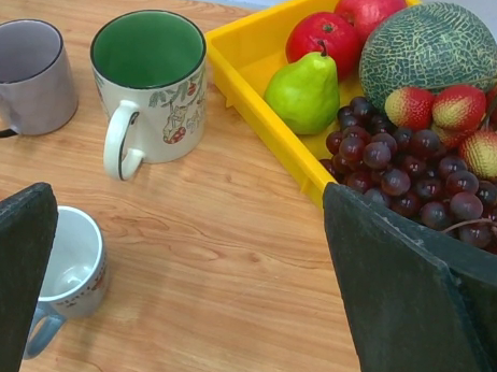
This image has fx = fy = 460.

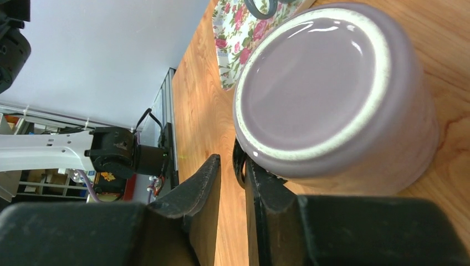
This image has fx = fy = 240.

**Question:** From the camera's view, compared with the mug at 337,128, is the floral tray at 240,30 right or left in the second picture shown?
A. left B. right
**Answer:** A.

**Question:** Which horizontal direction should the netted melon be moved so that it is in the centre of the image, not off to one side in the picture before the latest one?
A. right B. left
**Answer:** B.

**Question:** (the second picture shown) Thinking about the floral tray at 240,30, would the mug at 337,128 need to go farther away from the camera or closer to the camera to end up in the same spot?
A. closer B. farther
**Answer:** B.

